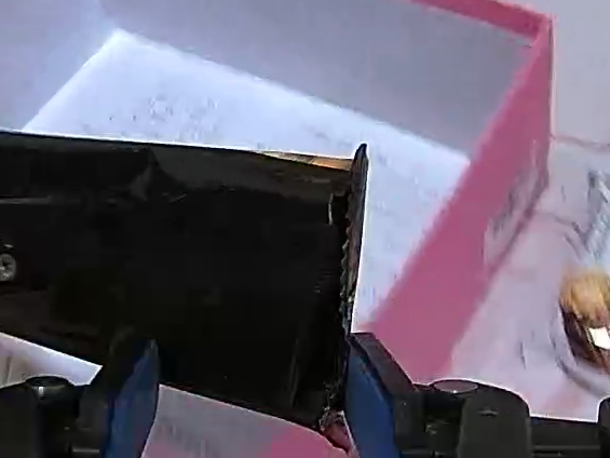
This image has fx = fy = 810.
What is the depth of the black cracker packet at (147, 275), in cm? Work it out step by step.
True span ≈ 6.1 cm
Endpoints: (19, 266), (354, 290)
Apparent span = √((354 - 19)² + (290 - 266)²) = 336 px
Depth = focal length · true span / apparent span = 810 · 6.1 / 336 = 14.7 cm
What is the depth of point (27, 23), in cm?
45.0
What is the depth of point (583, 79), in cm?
39.4
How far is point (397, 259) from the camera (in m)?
0.360
